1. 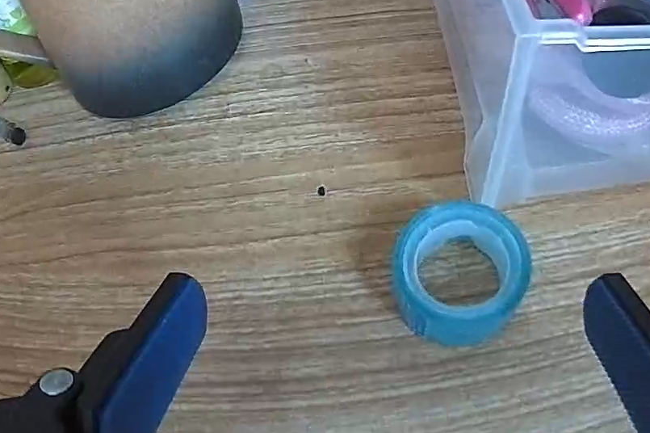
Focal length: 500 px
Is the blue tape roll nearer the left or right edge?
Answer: right
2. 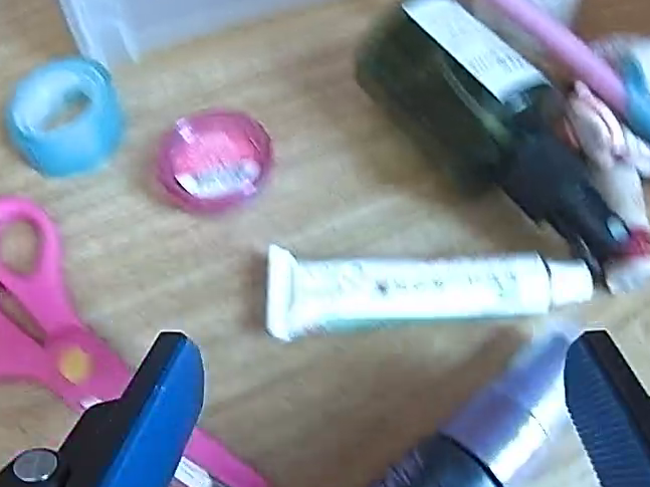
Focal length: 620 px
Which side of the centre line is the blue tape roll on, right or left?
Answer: left
